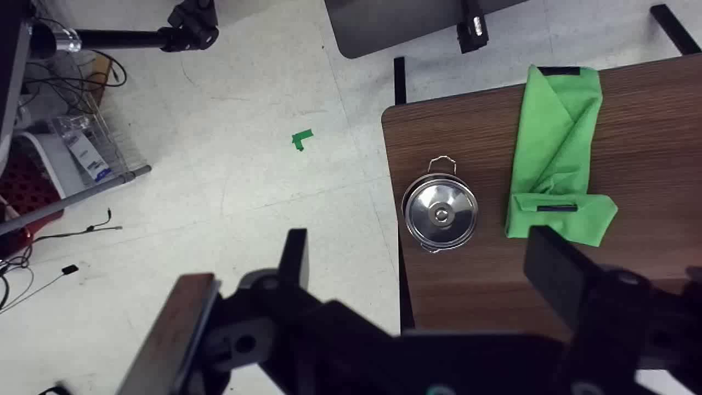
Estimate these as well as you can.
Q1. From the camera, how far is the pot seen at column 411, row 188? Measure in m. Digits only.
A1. 0.58

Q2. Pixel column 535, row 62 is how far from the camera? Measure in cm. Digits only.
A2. 115

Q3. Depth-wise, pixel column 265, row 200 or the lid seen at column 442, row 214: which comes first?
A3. lid seen at column 442, row 214

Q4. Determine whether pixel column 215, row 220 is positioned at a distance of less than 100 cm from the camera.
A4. No

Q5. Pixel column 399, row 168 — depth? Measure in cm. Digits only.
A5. 59

